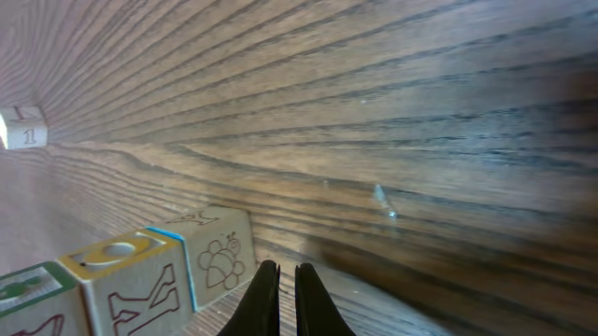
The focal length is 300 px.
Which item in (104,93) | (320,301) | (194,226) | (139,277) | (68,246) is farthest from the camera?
(68,246)

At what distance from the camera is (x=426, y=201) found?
80 millimetres

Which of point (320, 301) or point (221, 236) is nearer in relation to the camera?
point (320, 301)

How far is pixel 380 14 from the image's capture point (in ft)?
0.260

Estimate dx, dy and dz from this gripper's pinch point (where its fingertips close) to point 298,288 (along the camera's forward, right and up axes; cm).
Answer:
(-1.5, 0.1, 0.3)

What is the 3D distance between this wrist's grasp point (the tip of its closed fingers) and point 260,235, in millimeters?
34

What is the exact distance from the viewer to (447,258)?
0.261 ft

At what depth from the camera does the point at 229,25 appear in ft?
0.377

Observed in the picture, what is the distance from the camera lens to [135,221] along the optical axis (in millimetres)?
202

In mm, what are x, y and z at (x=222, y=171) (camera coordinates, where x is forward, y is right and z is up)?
(132, -32, -2)

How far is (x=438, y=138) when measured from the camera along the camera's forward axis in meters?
0.076

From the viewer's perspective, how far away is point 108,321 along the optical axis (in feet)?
0.274

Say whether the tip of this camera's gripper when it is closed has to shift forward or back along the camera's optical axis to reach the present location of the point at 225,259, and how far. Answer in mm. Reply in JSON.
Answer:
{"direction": "forward", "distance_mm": 21}

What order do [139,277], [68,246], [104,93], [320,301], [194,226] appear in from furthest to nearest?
[68,246], [104,93], [194,226], [139,277], [320,301]

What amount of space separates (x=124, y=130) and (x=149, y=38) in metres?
0.064

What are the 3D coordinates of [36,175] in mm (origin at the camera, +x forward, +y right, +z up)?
(361, -312, -11)

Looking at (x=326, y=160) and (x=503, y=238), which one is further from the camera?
(x=326, y=160)

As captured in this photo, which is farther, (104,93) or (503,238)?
(104,93)

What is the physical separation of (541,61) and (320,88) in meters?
0.054

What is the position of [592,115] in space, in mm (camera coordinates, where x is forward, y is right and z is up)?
(58, 57, 10)

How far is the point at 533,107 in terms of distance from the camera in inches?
2.48

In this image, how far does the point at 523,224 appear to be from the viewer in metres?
0.068

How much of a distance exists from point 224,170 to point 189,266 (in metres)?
0.044

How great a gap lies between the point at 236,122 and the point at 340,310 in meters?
0.080

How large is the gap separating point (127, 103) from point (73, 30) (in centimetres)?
8.8

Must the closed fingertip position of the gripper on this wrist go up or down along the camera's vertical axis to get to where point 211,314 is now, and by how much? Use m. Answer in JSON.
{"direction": "down", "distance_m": 0.043}

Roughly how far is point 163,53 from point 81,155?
0.516ft
